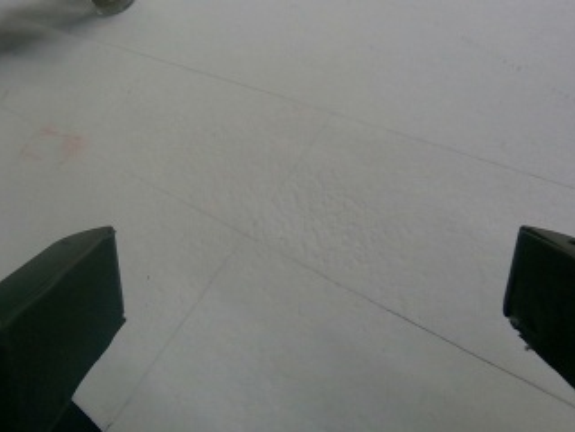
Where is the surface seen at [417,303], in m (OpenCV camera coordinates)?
(0.057, 0.038, 0.173)

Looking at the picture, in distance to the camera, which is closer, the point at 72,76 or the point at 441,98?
the point at 441,98

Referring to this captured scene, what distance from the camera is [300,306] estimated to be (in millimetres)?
181

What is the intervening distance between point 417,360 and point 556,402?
0.162 ft

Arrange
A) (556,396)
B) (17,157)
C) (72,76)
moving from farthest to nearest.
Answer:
(72,76) > (17,157) > (556,396)

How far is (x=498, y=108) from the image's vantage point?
0.217m

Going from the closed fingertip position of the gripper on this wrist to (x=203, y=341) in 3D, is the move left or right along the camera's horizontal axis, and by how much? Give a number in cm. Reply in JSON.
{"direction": "left", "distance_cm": 4.5}

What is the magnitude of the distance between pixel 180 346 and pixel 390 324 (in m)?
0.097

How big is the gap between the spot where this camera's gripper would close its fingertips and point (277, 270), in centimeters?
8.3

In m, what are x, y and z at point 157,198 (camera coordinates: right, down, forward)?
(-0.077, -0.010, 0.229)

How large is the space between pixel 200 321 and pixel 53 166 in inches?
6.39

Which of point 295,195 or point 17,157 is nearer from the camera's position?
point 295,195

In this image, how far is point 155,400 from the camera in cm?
17.2

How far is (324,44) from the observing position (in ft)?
0.891

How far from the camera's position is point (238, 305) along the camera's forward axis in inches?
7.37

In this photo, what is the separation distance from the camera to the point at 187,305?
192 millimetres

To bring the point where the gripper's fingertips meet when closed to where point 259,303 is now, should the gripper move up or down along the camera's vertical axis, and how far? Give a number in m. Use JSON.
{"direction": "down", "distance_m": 0.035}

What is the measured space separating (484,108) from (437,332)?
129 millimetres

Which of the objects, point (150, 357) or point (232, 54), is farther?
point (232, 54)

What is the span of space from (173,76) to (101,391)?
0.213 meters

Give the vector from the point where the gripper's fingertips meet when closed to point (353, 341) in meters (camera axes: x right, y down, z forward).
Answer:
(0.023, 0.048, 0.057)

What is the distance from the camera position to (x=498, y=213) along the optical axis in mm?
187

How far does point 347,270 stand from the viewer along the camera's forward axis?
186 mm

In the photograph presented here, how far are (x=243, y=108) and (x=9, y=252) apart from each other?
0.551ft

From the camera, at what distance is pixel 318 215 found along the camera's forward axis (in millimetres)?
204

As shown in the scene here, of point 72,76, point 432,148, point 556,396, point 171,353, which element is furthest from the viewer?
point 72,76

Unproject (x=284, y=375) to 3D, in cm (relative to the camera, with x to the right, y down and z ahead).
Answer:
(-0.1, 6.8, 16.8)
